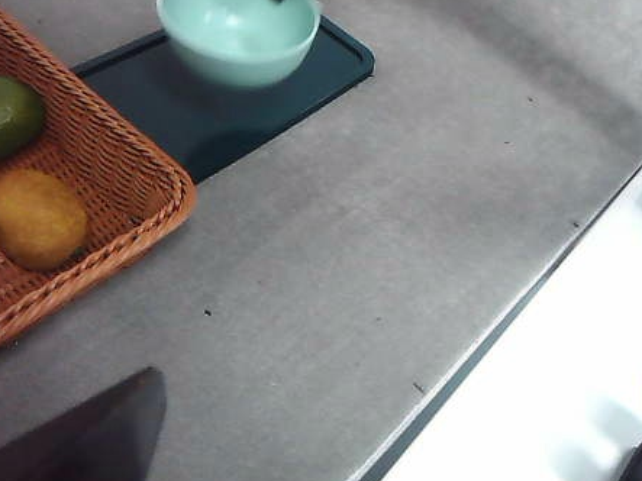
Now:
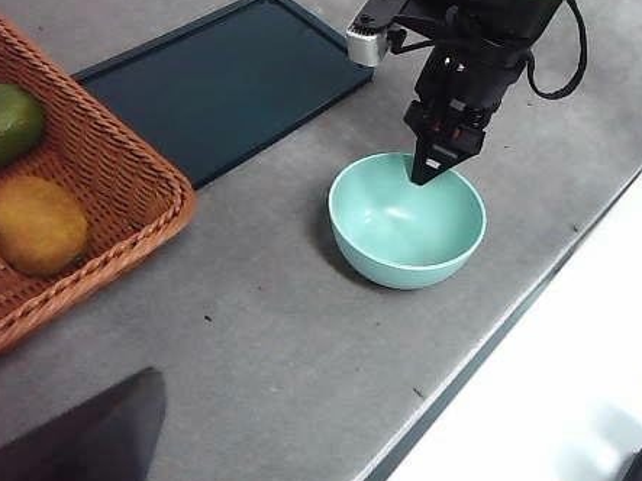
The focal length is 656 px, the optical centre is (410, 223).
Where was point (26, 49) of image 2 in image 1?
[25, 43]
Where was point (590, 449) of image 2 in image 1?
[589, 445]
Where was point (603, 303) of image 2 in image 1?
[603, 299]
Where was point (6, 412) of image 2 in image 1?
[6, 405]
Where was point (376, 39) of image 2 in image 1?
moved
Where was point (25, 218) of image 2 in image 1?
[25, 211]
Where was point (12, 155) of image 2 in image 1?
[11, 149]
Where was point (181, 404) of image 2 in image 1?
[182, 399]
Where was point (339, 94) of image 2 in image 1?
[340, 89]
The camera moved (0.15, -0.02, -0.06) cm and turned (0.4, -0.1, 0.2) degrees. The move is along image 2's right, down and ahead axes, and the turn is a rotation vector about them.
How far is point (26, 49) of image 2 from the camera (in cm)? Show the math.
Same point in image 1: (25, 43)
Lens distortion: small
Without the rotation = (25, 43) rotated by (-0.4, 0.1, -0.2) degrees = (27, 49)
Shift in x = 27 - 26 = 1 px, too small to triangulate
Depth by eye ~ 50.5 cm
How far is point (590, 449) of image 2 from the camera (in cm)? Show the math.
Same point in image 1: (589, 445)
Lens distortion: small
Without the rotation = (589, 445) rotated by (-0.4, 0.1, -0.2) degrees = (591, 450)
Shift in x = 591 - 590 = 1 px, too small to triangulate
Depth by eye ~ 46.8 cm
